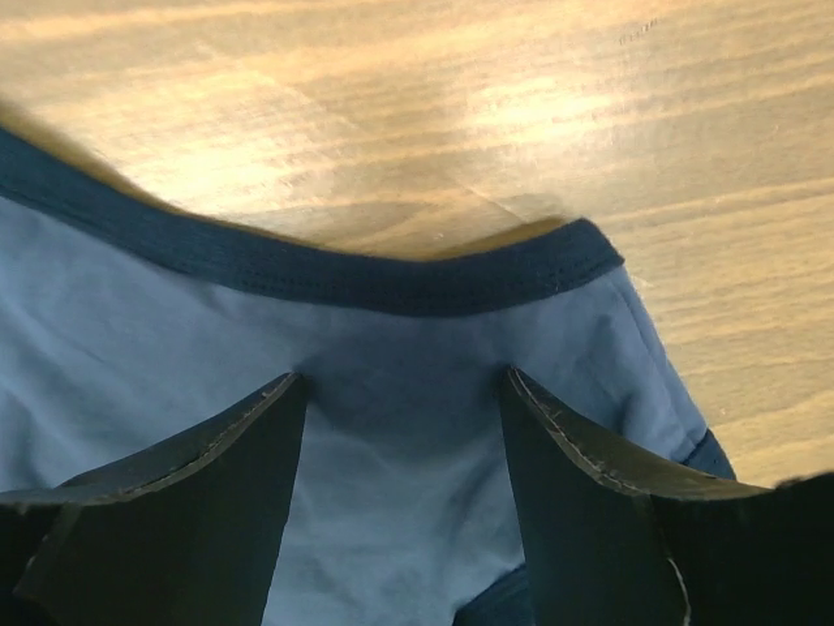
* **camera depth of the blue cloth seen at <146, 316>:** 14.5 centimetres
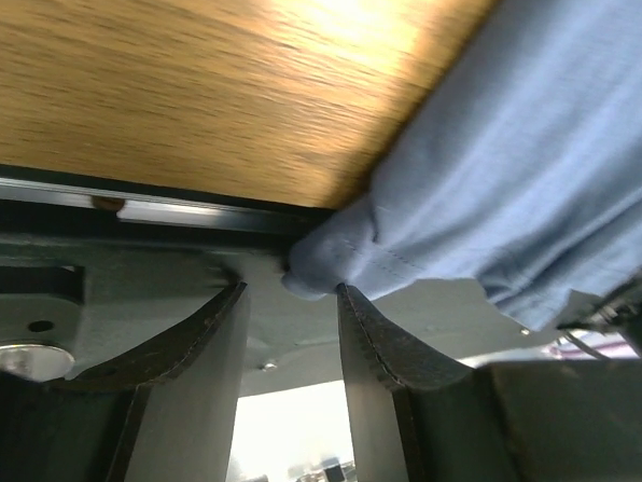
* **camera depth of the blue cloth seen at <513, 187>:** 13.3 centimetres
